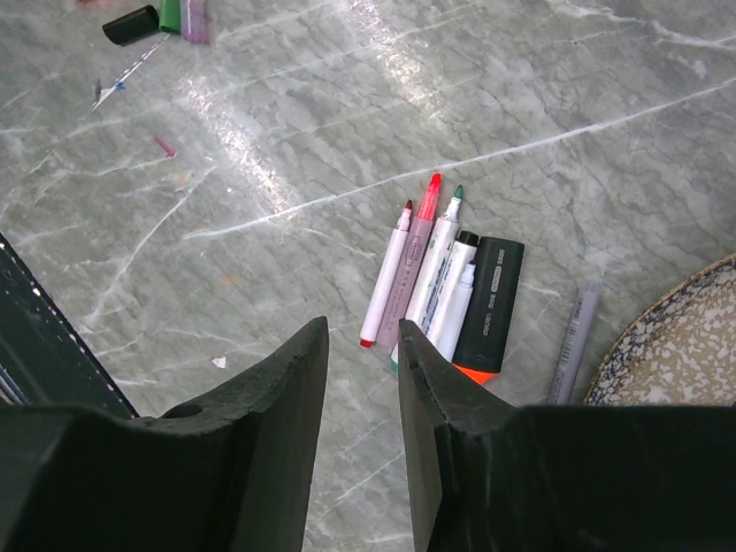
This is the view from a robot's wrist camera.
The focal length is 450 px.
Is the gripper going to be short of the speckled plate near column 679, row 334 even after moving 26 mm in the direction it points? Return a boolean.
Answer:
True
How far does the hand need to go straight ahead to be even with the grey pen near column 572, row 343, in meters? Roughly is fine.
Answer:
0.05 m.
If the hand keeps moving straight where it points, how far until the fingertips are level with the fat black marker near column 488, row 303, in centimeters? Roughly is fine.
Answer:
6 cm.
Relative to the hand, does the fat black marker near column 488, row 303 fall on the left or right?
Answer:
Right.
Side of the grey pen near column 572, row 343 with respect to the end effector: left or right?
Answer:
Right.
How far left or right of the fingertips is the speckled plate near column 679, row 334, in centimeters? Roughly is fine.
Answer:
Right by 16 cm.
